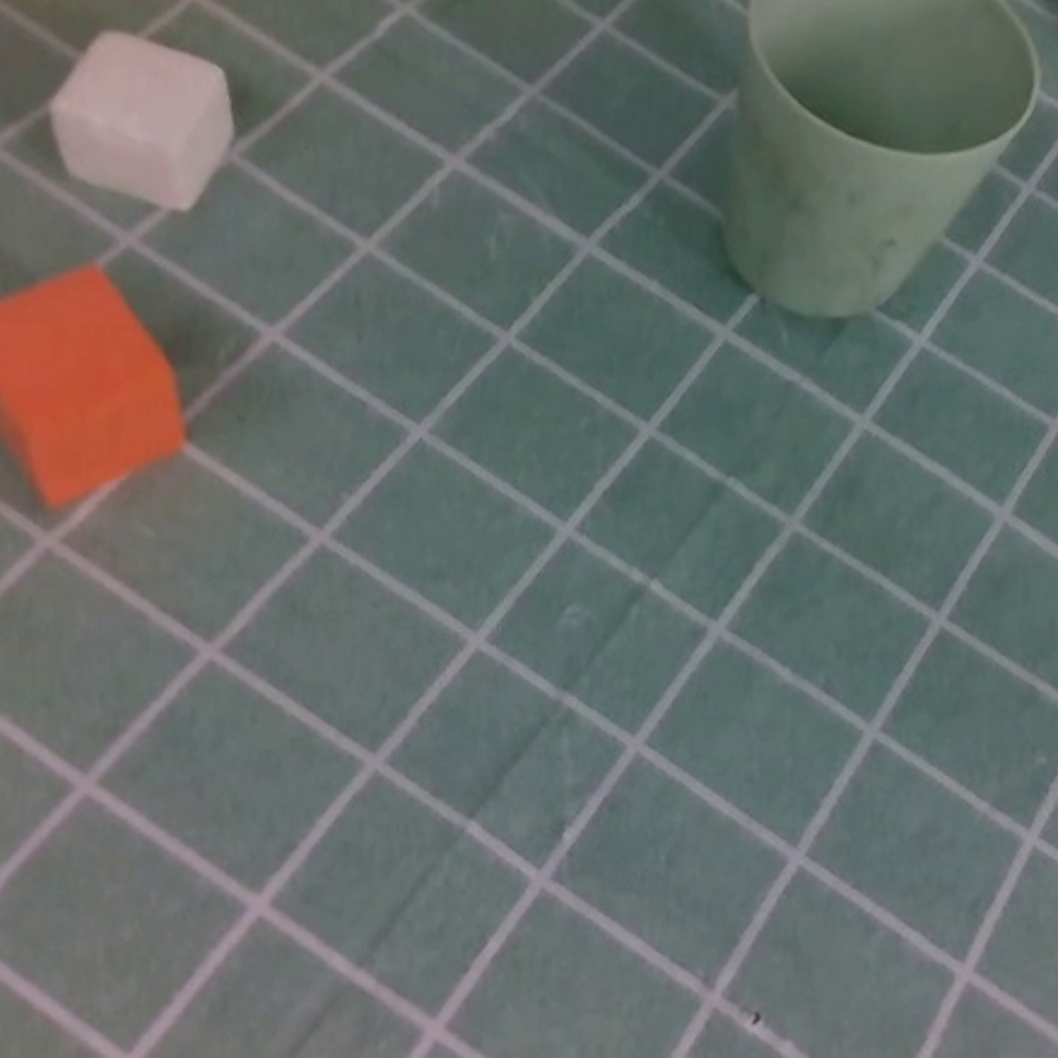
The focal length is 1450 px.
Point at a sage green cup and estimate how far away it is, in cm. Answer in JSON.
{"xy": [885, 119], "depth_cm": 44.2}
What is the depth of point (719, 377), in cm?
42.9
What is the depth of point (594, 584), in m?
0.387
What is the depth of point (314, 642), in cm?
36.2
